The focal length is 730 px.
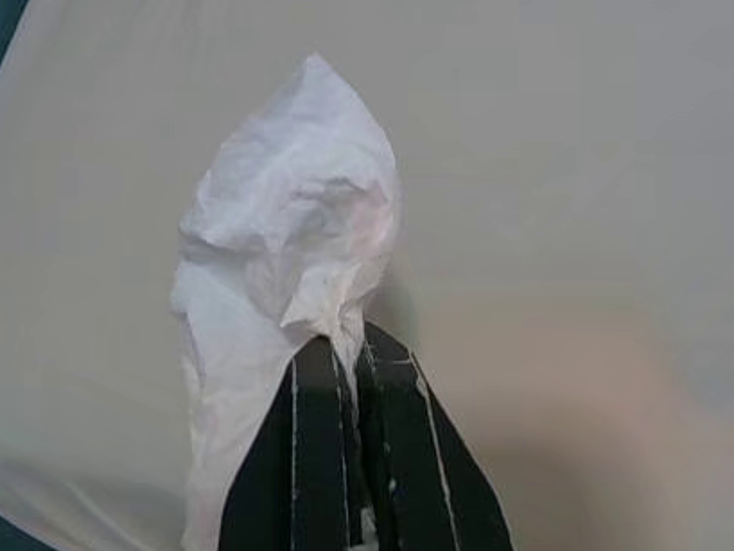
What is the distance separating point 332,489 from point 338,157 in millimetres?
59

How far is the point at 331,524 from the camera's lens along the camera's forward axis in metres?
0.072

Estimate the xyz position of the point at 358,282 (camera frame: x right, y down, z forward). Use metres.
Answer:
(-0.002, 0.001, 0.113)

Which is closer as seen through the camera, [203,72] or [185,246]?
[185,246]

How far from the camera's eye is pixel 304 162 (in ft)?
0.388

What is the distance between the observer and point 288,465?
79mm

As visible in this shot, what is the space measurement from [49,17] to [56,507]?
25.0 centimetres

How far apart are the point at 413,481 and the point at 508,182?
12.7cm

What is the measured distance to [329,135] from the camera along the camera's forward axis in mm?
121

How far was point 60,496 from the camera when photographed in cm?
22.9

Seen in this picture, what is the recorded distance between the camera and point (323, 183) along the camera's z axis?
11.6 centimetres

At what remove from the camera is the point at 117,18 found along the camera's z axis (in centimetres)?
34.6

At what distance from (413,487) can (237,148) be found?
0.072 metres

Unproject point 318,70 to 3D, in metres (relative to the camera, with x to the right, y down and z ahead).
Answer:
(-0.009, -0.037, 0.129)

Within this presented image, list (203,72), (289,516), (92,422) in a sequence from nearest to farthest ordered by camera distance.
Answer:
1. (289,516)
2. (92,422)
3. (203,72)

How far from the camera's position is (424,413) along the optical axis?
86 millimetres

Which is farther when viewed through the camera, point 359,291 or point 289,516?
point 359,291
